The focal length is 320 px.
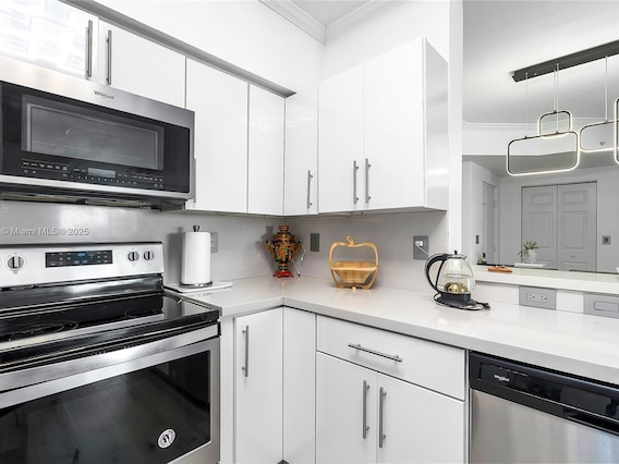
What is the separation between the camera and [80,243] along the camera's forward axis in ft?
4.50

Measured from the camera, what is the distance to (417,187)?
1464 millimetres

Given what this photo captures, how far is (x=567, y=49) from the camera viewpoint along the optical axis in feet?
8.54

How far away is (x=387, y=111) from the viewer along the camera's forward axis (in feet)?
5.09

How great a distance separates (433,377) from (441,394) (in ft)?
0.18

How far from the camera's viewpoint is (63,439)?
0.86 m

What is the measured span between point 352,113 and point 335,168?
293 millimetres

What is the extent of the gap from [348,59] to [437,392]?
199 centimetres

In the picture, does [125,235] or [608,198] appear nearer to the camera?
[125,235]

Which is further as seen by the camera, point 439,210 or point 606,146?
point 606,146

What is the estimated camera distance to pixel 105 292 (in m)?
1.39

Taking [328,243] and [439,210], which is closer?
[439,210]

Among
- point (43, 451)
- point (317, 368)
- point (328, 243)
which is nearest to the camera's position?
point (43, 451)

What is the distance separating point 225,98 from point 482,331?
1.57 m

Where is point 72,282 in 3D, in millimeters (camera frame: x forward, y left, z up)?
(1315, 1009, -215)

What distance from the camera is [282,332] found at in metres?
1.49

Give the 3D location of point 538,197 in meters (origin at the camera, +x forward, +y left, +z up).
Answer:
(5.94, -4.14, 0.62)

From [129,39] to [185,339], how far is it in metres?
1.26

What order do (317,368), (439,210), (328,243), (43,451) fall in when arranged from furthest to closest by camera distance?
1. (328,243)
2. (439,210)
3. (317,368)
4. (43,451)

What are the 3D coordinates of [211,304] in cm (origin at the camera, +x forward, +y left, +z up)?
(131, 41, -30)

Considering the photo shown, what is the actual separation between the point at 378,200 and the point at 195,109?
1011 mm

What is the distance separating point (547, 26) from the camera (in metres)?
2.29

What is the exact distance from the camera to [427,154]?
1.46m
